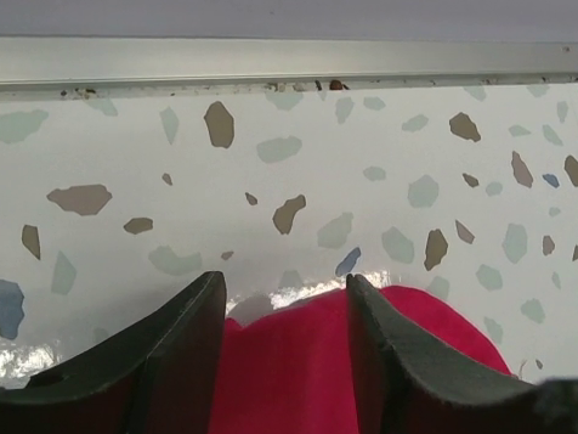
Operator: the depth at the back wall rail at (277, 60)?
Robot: 225 millimeters.
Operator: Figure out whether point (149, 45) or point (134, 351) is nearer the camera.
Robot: Point (134, 351).
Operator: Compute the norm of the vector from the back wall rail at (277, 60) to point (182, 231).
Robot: 96 millimeters.
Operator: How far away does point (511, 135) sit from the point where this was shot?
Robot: 252 millimeters.
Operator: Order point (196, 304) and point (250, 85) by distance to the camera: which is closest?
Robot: Point (196, 304).
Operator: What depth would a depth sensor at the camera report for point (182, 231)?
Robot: 187 millimeters.
